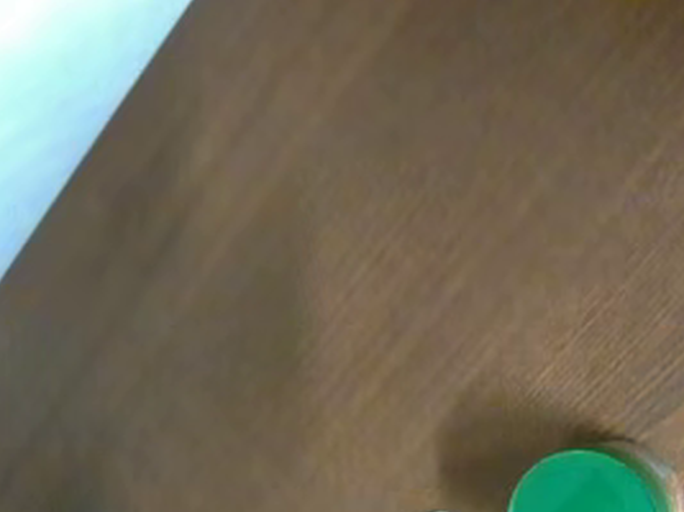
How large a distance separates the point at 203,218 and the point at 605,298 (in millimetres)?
272

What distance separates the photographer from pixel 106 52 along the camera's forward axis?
583 mm

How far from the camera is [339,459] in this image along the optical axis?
0.49 meters

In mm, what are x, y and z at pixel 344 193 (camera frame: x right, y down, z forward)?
(3, -38, 513)

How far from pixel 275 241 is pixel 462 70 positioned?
157mm

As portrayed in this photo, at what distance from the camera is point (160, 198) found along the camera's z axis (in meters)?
0.59

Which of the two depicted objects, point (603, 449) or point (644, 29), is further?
point (644, 29)

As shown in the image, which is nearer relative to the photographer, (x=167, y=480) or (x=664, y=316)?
(x=664, y=316)

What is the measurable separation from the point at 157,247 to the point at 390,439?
215 millimetres

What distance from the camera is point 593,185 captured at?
1.431 ft

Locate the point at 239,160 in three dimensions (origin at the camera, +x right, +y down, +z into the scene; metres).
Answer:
(-0.064, -0.062, 0.558)

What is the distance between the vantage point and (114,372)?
1.908 ft

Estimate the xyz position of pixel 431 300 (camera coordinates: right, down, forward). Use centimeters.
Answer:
(5.2, 2.6, 47.3)

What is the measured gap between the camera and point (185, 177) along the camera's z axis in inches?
22.75

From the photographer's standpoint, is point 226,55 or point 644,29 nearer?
point 644,29

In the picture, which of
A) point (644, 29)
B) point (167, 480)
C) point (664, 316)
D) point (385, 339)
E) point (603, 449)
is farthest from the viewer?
point (167, 480)

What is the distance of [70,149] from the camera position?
24.27 inches

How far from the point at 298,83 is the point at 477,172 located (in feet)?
0.47

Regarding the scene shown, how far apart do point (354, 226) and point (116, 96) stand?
0.22 metres

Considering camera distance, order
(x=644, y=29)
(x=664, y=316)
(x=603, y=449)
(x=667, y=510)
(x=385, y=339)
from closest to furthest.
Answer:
(x=667, y=510), (x=603, y=449), (x=664, y=316), (x=644, y=29), (x=385, y=339)

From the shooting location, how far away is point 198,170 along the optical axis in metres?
0.57

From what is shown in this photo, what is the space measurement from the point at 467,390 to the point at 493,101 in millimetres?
165

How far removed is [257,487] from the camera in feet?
1.68
